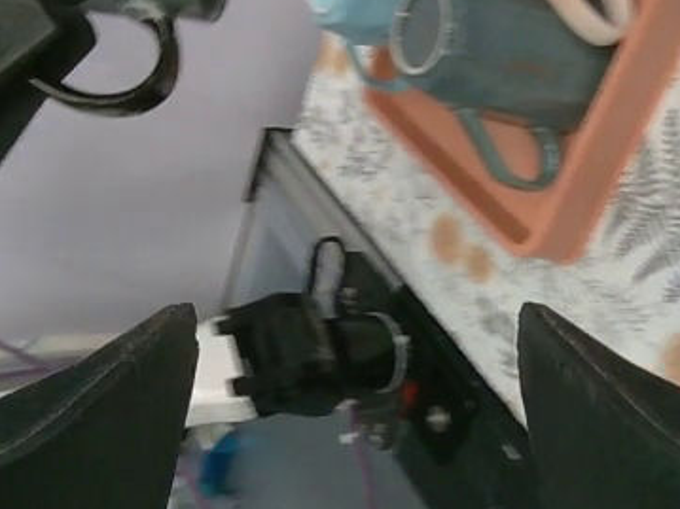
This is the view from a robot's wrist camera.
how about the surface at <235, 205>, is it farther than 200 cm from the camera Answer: no
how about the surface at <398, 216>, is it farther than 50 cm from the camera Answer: yes
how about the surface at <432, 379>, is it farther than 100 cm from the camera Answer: no
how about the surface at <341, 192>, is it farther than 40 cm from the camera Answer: yes
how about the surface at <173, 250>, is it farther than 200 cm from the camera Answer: no
